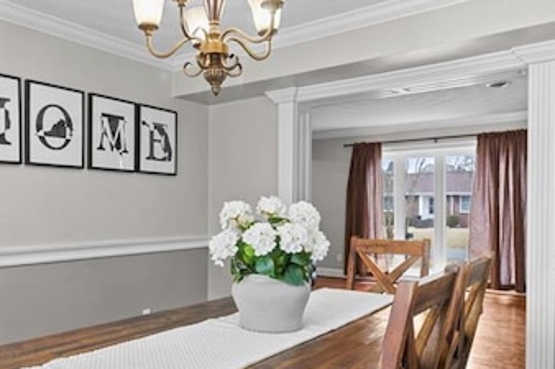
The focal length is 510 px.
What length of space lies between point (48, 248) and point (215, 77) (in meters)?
1.76

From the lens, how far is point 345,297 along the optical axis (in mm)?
2333

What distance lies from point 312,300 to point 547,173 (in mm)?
1601

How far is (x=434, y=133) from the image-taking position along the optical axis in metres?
7.63

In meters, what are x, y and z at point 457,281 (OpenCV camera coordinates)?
(0.47, 0.26, 1.44)

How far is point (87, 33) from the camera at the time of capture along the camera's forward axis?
3.18 metres

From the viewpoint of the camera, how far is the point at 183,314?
6.35ft

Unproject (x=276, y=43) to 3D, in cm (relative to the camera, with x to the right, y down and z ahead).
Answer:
(-3, -91, 346)

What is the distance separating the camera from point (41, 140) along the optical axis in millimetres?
2927

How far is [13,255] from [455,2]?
277cm

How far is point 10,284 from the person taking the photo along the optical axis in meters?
2.71

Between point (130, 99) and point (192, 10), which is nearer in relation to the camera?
point (192, 10)

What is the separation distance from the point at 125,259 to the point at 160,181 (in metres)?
0.66

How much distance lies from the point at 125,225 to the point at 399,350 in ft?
8.96

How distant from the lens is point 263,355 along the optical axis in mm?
1415

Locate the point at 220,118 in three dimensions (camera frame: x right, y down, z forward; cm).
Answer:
(-48, -53, 423)

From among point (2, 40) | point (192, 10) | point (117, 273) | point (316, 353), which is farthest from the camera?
point (117, 273)

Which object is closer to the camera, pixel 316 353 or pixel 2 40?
pixel 316 353

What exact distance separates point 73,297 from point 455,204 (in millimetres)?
5991

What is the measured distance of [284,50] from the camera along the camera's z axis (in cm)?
347

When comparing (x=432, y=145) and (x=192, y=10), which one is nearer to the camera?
(x=192, y=10)

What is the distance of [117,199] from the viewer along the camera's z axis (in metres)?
3.44

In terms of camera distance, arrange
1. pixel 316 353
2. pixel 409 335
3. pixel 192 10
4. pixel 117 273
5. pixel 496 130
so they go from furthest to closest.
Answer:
pixel 496 130 → pixel 117 273 → pixel 192 10 → pixel 316 353 → pixel 409 335
